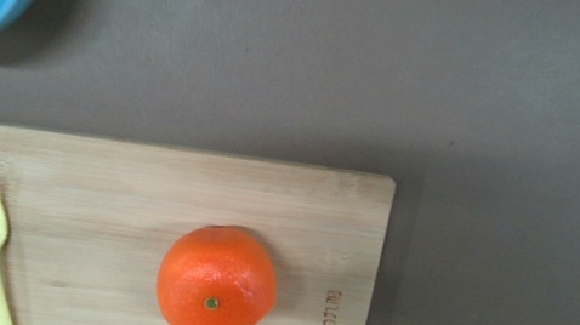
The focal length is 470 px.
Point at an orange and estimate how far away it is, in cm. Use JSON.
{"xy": [216, 285], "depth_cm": 27.7}
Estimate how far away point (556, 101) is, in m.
0.312
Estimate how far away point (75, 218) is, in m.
0.324
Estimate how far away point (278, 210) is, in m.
0.321
